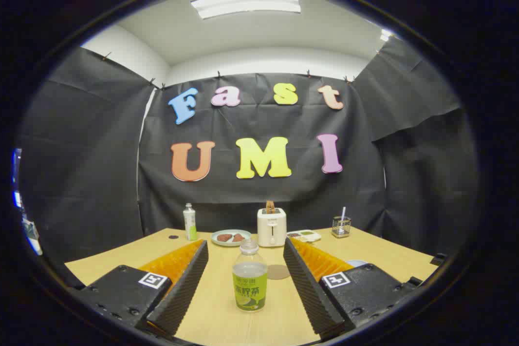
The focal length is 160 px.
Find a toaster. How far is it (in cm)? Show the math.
Position in the image: (271, 226)
Opposite edges: (257, 227), (286, 226)
Size in the image = sqrt((286 - 257)^2 + (227 - 226)^2) = 29 px
Real size ≈ 11.8 cm
Depth = focal length * real size / size in the image = 160 * 11.8 / 29 = 65.1 cm
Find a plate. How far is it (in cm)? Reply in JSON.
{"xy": [231, 237], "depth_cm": 70.9}
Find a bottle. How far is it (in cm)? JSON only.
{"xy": [250, 278], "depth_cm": 19.4}
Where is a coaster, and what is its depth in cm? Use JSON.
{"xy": [279, 272], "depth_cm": 38.0}
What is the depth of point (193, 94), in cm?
98.5
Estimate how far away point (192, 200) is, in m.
0.898
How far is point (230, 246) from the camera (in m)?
0.615
